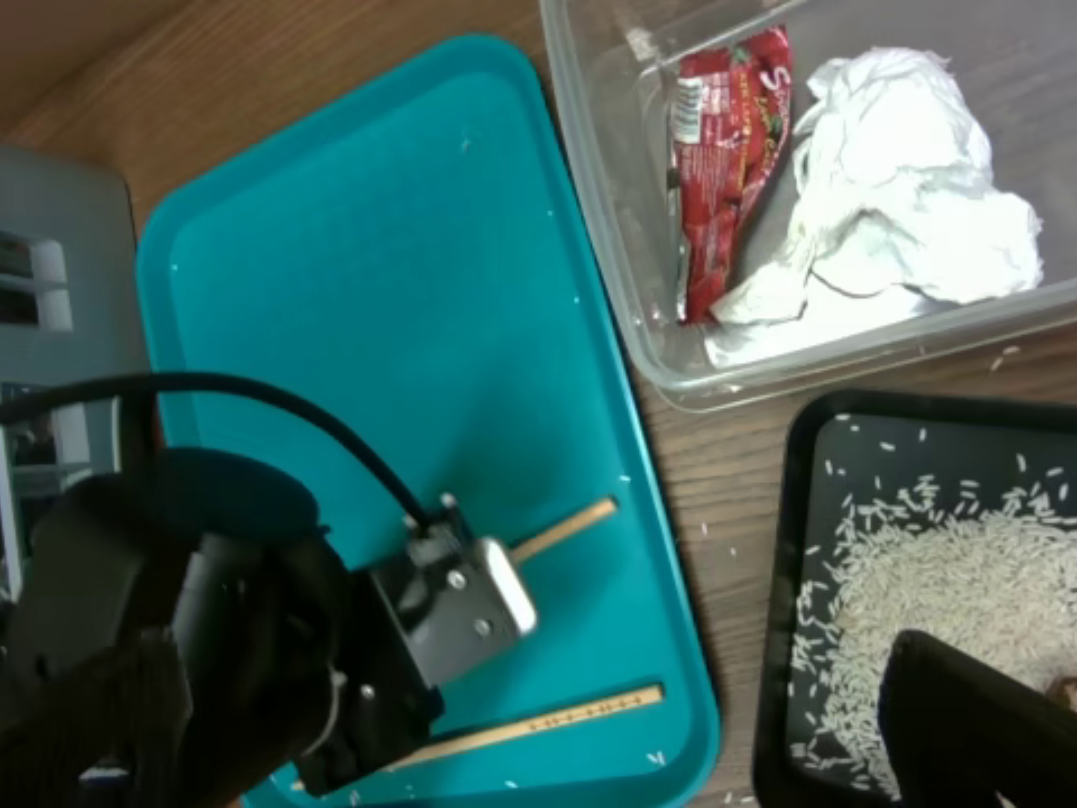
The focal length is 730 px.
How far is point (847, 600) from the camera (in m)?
0.322
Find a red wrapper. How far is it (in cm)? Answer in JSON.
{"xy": [732, 81], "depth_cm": 33.1}
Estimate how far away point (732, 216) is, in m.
0.320
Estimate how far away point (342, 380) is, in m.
0.435
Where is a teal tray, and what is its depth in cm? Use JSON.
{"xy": [369, 270], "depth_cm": 43.0}
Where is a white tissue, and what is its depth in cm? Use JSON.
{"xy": [903, 216], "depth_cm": 29.4}
